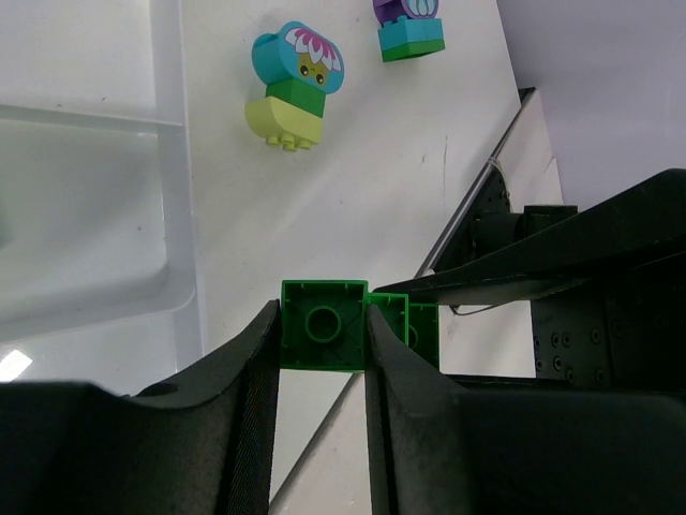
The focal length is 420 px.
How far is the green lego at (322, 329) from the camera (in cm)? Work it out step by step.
True size: about 3.2 cm
Edge pixels: (322, 370), (324, 281)
Size in pixels = sqrt((324 - 322)^2 + (370 - 281)^2) = 89 px
Distance from the camera = focal length * true size / size in pixels = 420 * 3.2 / 89 = 15.1 cm
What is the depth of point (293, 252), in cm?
34.2
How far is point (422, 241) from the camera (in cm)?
47.6
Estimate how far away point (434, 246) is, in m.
0.493
